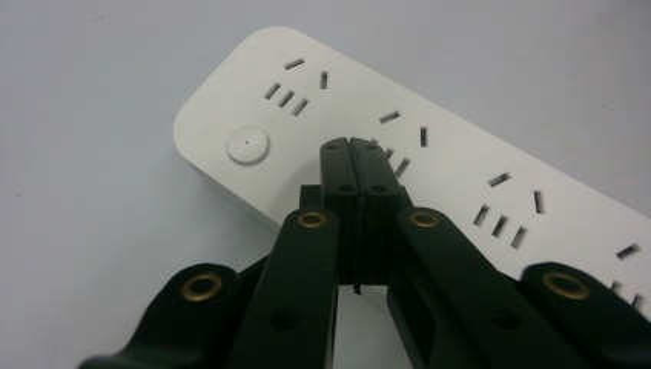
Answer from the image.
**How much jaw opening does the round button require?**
Approx. 0.6 inches

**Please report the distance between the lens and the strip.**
Approx. 4.4 inches

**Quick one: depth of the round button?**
Approx. 4.5 inches

